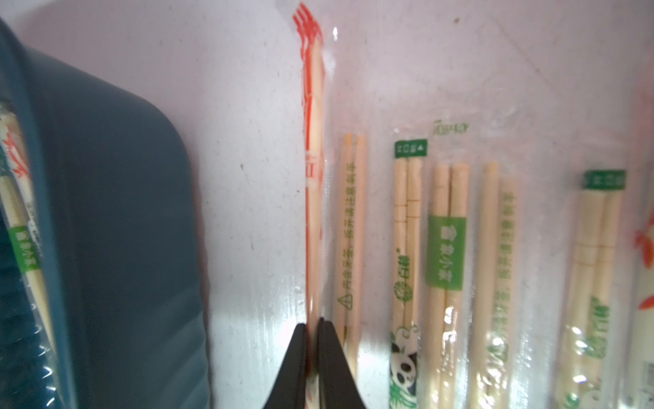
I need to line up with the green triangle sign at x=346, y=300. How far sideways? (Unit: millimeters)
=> right 12
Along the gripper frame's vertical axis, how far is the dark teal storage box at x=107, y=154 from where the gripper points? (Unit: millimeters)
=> up 68
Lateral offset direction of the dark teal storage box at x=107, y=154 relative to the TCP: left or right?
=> left
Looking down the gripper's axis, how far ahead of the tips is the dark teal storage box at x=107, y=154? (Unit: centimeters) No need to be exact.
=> 1
